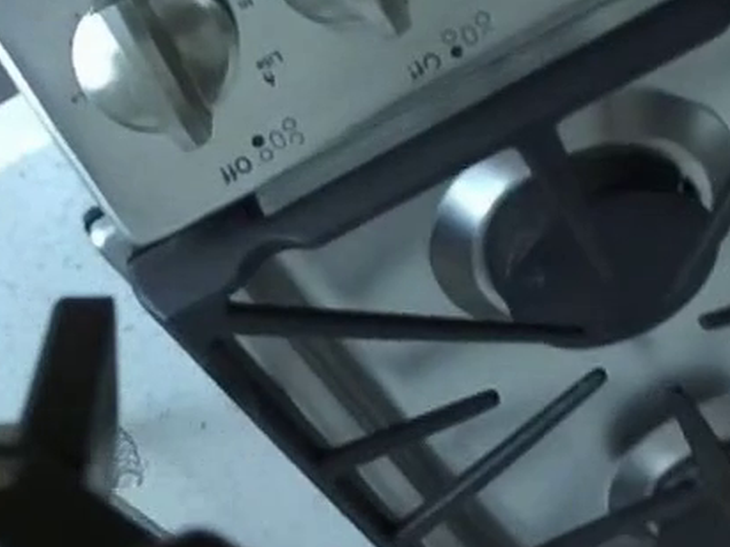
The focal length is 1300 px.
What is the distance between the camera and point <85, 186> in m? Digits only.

0.416

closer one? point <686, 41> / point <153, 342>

point <686, 41>

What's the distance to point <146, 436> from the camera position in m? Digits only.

0.544

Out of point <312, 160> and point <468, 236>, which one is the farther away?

point <468, 236>

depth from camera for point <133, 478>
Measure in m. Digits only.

0.557

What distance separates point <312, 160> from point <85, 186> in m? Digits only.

0.075

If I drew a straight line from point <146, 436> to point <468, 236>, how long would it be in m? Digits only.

0.158

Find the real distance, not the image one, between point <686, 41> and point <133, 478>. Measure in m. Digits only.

0.292

